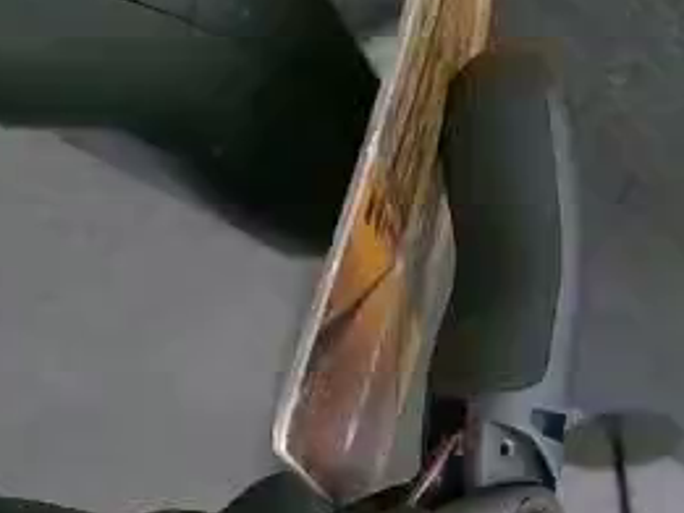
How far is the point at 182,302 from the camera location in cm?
199.7

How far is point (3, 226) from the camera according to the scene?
5.948 feet

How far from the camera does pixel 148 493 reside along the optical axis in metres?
2.665

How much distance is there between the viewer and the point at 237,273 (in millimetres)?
1926

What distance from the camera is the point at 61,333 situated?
6.826 feet

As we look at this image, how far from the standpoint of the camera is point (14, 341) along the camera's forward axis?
2101mm

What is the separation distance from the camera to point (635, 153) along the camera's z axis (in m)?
1.610

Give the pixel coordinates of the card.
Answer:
(418,132)
